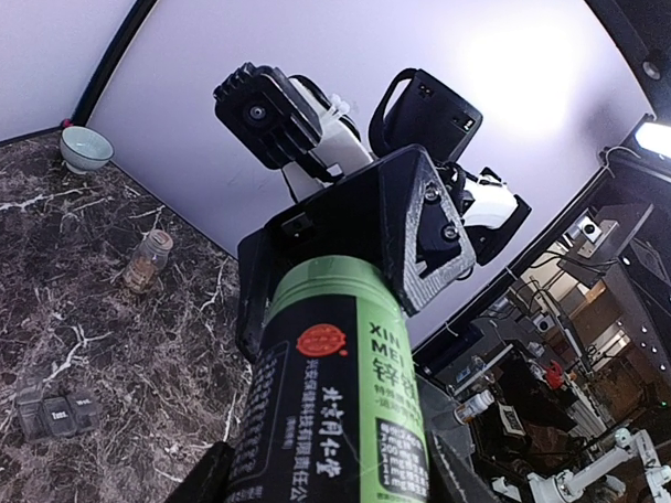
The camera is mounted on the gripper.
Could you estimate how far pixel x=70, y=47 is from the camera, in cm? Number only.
52.2
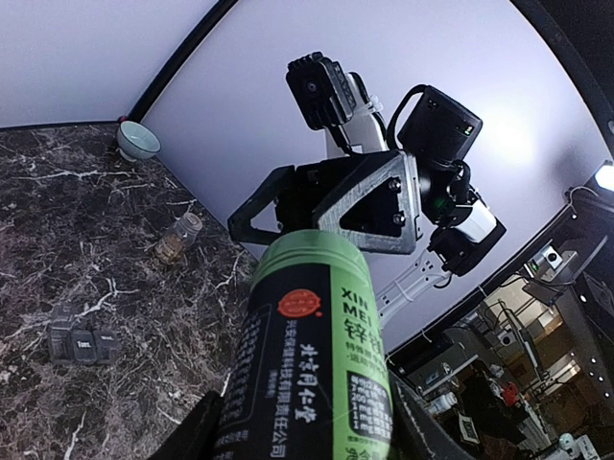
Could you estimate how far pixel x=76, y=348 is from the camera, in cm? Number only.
31.6
